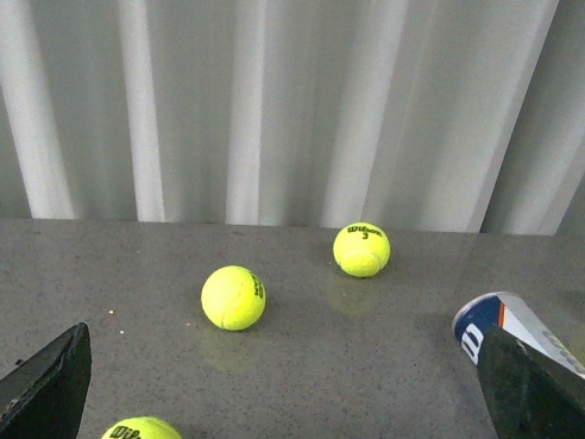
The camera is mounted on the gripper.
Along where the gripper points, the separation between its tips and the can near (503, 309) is 10.2in.
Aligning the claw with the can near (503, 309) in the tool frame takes 9.1in to the right and 7.6in down.
